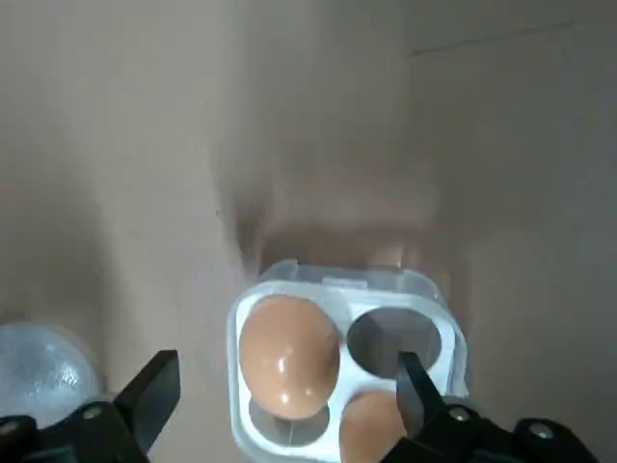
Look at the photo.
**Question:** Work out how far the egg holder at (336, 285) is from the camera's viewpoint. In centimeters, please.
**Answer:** 16.4 cm

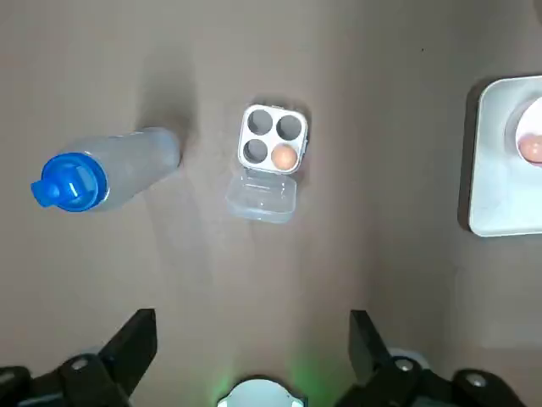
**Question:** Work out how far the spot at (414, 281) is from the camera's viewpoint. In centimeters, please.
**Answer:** 63.1 cm

